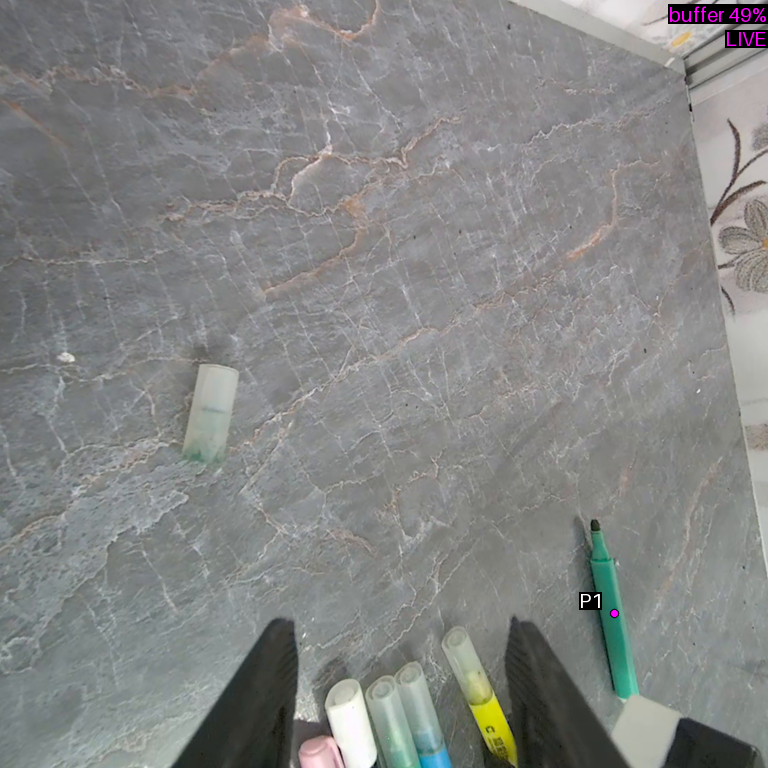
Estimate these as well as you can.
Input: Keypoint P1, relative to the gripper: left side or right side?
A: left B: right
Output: B
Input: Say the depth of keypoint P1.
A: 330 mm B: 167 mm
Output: A
